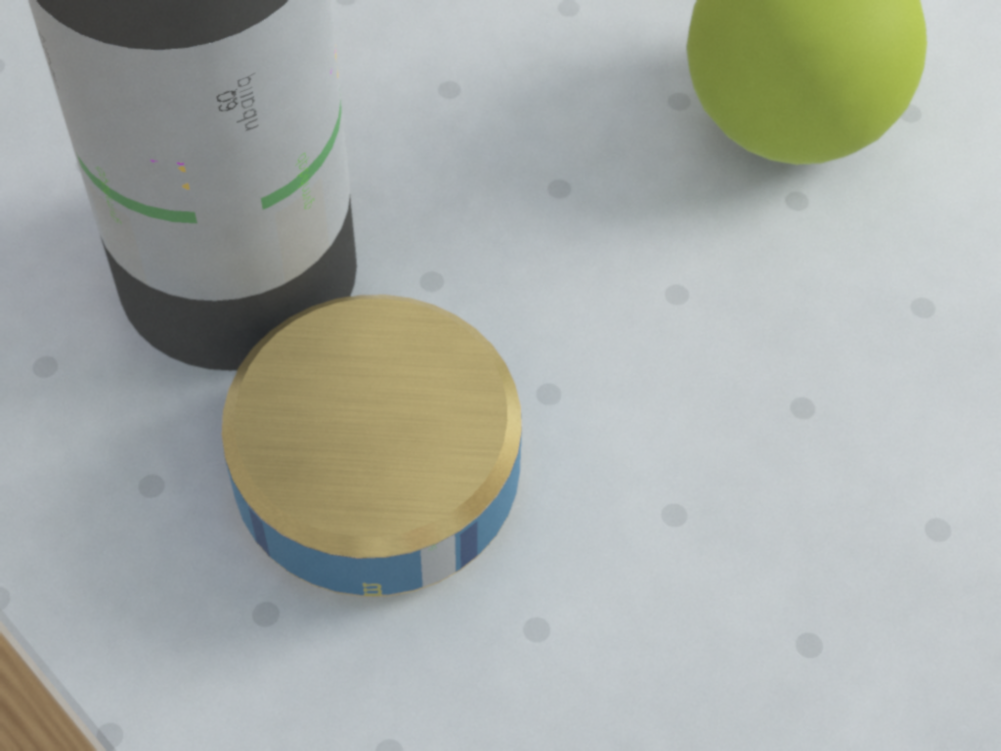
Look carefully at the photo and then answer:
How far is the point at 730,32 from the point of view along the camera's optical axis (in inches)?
22.62

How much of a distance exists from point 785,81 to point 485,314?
4.57 inches

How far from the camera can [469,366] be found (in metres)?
0.539

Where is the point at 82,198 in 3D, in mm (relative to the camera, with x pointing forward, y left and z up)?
(611, 135, 57)

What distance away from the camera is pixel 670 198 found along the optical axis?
61.3cm

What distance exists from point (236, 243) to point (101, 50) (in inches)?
3.28

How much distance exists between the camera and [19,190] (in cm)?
61.2

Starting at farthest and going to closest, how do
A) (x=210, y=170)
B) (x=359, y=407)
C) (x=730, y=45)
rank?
(x=730, y=45) → (x=359, y=407) → (x=210, y=170)

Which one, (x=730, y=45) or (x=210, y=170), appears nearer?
(x=210, y=170)

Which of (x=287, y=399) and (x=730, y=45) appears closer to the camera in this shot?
(x=287, y=399)

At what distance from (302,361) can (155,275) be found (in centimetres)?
4.8

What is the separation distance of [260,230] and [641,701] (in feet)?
0.552

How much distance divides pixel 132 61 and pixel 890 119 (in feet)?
0.816

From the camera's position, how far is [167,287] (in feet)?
1.778

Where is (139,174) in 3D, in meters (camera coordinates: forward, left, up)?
(0.495, 0.095, 0.053)

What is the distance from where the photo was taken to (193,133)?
477mm

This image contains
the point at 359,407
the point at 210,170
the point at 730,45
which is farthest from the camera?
the point at 730,45

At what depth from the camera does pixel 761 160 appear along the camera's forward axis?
621 mm

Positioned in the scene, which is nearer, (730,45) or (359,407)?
(359,407)

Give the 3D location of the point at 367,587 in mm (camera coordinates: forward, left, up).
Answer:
(530, 38, -60)

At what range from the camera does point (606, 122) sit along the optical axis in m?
0.628

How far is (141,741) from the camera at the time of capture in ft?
1.699

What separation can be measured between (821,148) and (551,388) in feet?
0.370
